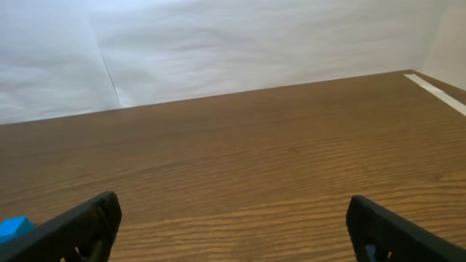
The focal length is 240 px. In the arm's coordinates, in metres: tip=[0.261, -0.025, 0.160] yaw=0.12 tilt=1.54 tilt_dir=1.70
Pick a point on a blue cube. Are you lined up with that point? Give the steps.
Blue cube: pixel (15, 225)
Where the gripper would land if lowered vertically: below the picture
Error right in the picture ≈ -0.286 m
Error up in the picture ≈ 0.119 m
Picture right, in the arm's axes = (cos(yaw), sin(yaw)) = (cos(0.12), sin(0.12)) = (0.993, 0.120)
Picture up, in the arm's axes = (-sin(yaw), cos(yaw)) = (-0.120, 0.993)
Move = error right × picture right + error up × picture up = -0.286 × (0.993, 0.120) + 0.119 × (-0.120, 0.993) = (-0.298, 0.084) m
Target = tip + move = (0.261, -0.025) + (-0.298, 0.084) = (-0.037, 0.059) m
Distance to move = √((-0.298)² + 0.084²) = 0.310 m
Lined up (within 0.02 m)? 0.310 ≥ 0.02, so no
